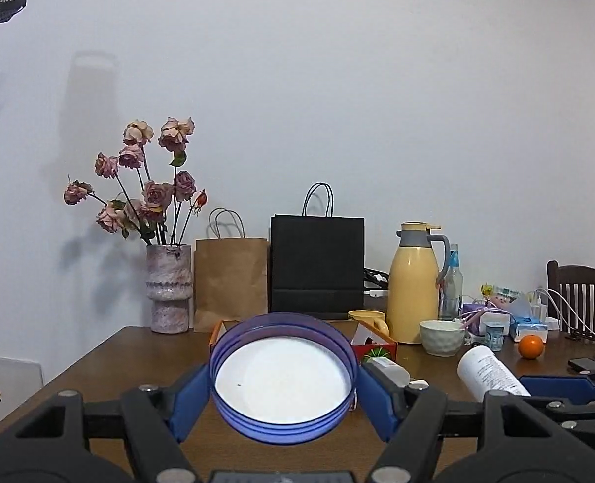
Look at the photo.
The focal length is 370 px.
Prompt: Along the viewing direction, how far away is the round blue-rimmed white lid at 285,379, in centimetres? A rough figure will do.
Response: Approximately 14 centimetres.

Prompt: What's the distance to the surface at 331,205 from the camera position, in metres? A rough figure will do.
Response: Approximately 1.11 metres.

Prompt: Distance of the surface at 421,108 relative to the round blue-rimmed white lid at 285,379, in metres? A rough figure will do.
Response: Approximately 1.22 metres.

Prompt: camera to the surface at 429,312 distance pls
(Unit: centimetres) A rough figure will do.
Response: Approximately 89 centimetres.

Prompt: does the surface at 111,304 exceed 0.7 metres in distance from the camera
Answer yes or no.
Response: Yes.

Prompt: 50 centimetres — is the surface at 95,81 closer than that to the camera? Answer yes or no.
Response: No.

